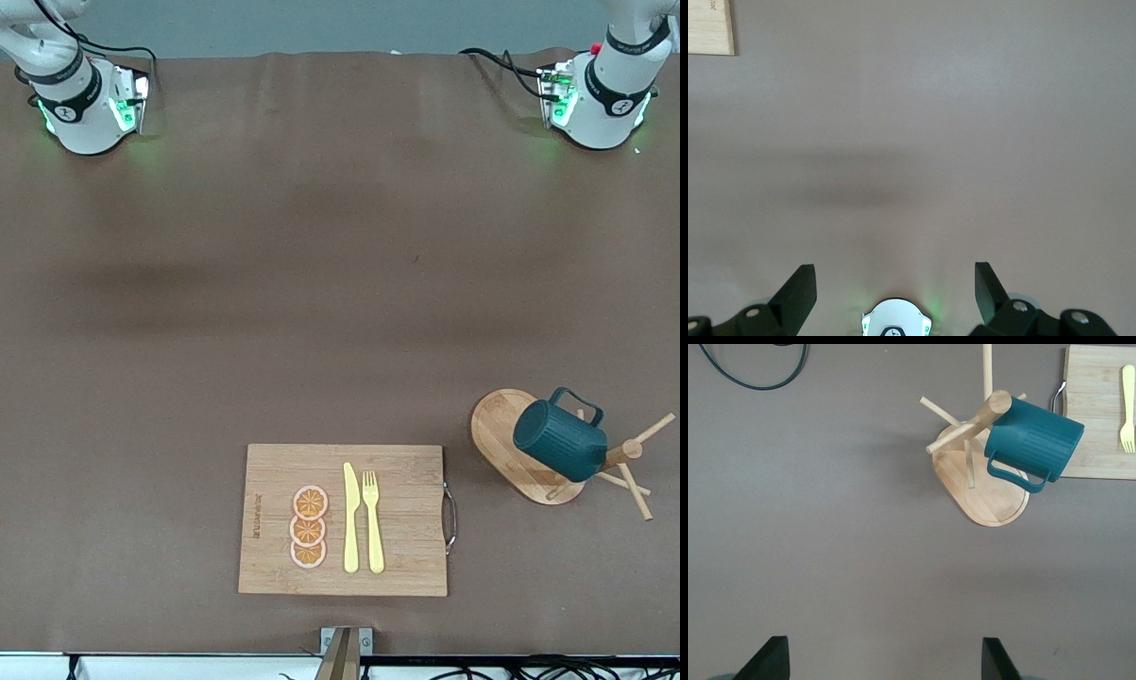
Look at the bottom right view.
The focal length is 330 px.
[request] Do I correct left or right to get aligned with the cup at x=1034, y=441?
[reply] right
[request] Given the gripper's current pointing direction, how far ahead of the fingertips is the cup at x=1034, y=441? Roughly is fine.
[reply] around 0.23 metres
